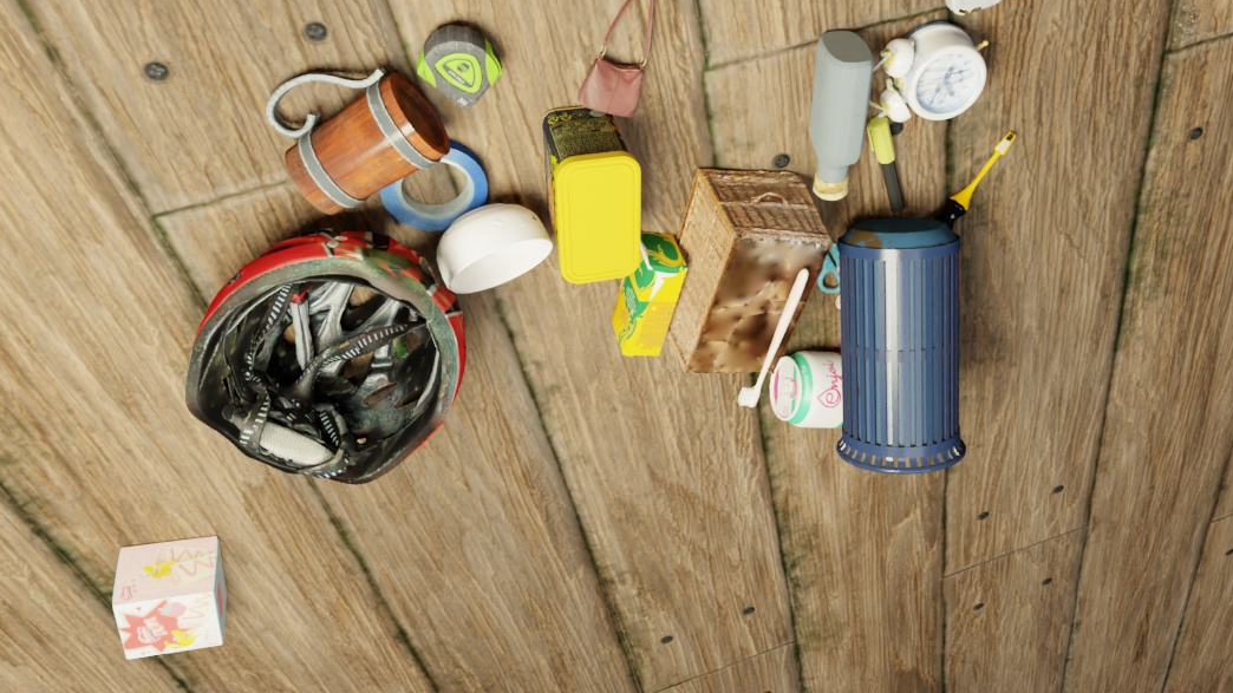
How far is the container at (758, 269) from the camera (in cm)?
109.8
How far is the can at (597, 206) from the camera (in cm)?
98.6
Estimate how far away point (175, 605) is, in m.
1.110
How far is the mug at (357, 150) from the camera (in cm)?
89.9
